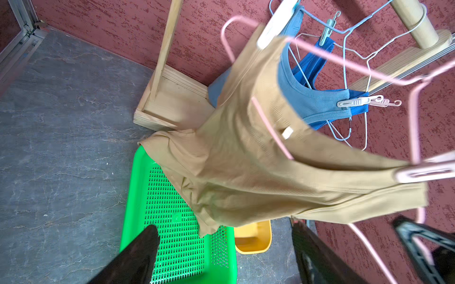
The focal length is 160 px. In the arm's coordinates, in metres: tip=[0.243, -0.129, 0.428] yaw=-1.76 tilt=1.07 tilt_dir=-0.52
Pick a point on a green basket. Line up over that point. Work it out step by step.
Green basket: at (193, 259)
Spot straight below the gripper: (140, 234)
Offset right in the picture ~ 0.145 m
Offset up in the picture ~ -0.057 m
Picture right, in the arm's axes = (cos(yaw), sin(yaw)) = (cos(-1.76), sin(-1.76)) = (-0.188, -0.982)
Picture up, in the arm's axes = (-sin(yaw), cos(yaw)) = (0.982, -0.188)
Move = offset right * picture right + offset up * picture up = 0.145 * (-0.188, -0.982) + (-0.057) * (0.982, -0.188) = (-0.083, -0.132) m
Target = tip + move = (0.243, -0.129) + (-0.083, -0.132) = (0.160, -0.261) m
Distance to move = sqrt((-0.083)**2 + (-0.132)**2) = 0.156 m
Lined up before moving (within 0.02 m)? 0.156 >= 0.02, so no
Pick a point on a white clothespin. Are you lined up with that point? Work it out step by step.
White clothespin: at (362, 101)
Spot straight below the gripper: (140, 234)
Offset right in the picture ~ 0.327 m
Offset up in the picture ~ 0.233 m
Picture right, in the arm's axes = (cos(yaw), sin(yaw)) = (cos(-1.76), sin(-1.76)) = (-0.188, -0.982)
Picture up, in the arm's axes = (-sin(yaw), cos(yaw)) = (0.982, -0.188)
Move = offset right * picture right + offset up * picture up = 0.327 * (-0.188, -0.982) + 0.233 * (0.982, -0.188) = (0.167, -0.365) m
Target = tip + move = (0.243, -0.129) + (0.167, -0.365) = (0.410, -0.494) m
Distance to move = sqrt(0.167**2 + (-0.365)**2) = 0.401 m
Lined up (within 0.02 m)? 0.401 >= 0.02, so no
